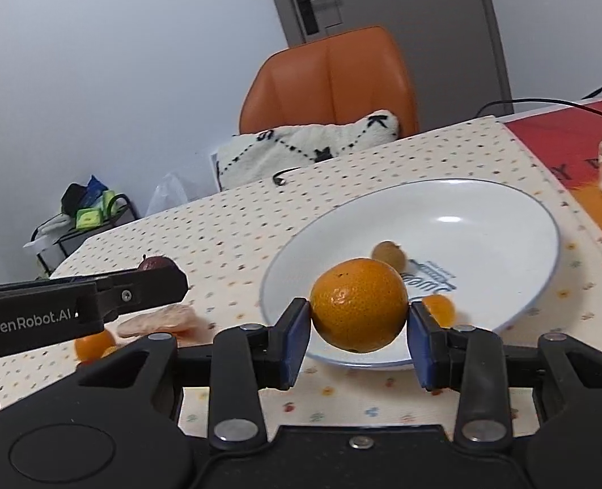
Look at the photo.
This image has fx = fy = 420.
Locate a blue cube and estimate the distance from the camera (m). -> I can't see the blue cube here.
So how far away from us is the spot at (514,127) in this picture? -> Its depth is about 0.50 m.
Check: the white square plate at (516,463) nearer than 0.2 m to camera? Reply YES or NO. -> I don't see the white square plate anywhere in the frame.
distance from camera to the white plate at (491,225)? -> I'd say 0.30 m.
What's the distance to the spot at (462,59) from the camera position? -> Close to 1.62 m.
